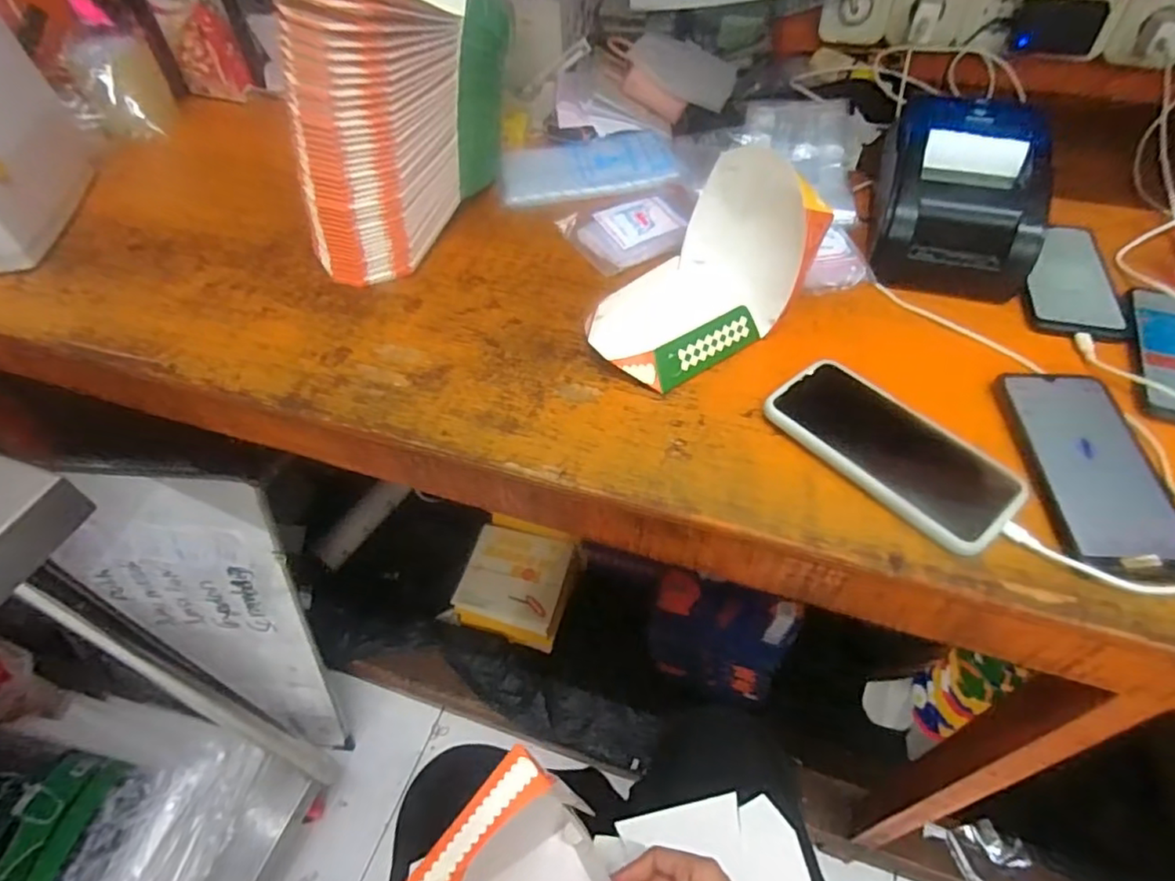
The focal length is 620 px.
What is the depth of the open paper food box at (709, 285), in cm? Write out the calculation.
Edges: (798, 172), (631, 378)
Actual span: about 21.3 cm
Span in the image = sqrt((798 - 631)^2 + (378 - 172)^2) = 265 px
Depth = focal length * actual span / span in the image = 620 * 21.3 / 265 = 49.8 cm
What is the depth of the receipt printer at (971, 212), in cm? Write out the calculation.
Edges: (960, 97), (961, 297)
Actual span: about 18.0 cm
Span in the image = sqrt((961 - 960)^2 + (297 - 97)^2) = 200 px
Depth = focal length * actual span / span in the image = 620 * 18.0 / 200 = 55.8 cm
